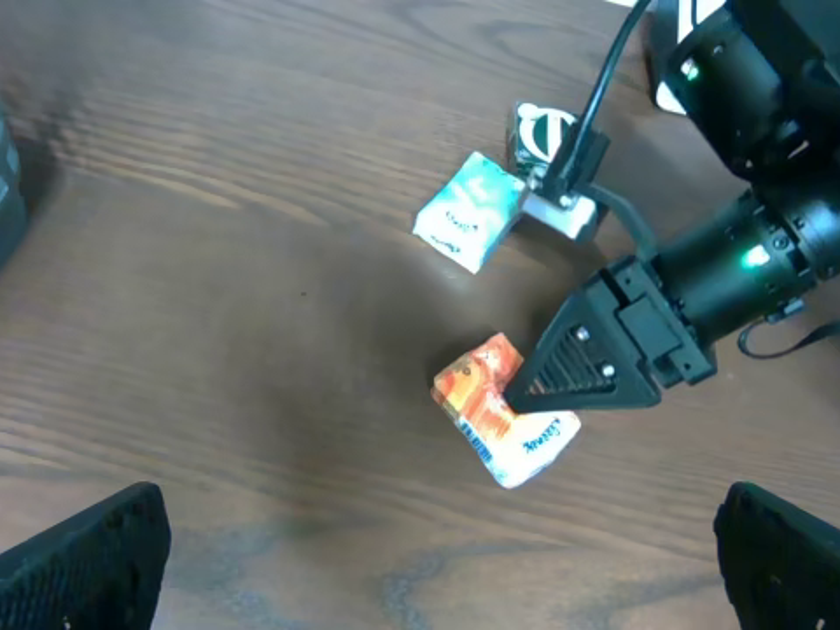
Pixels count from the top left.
The small barcode lies to the gripper's right.
The scene depth at the small barcode is 12.6 inches.
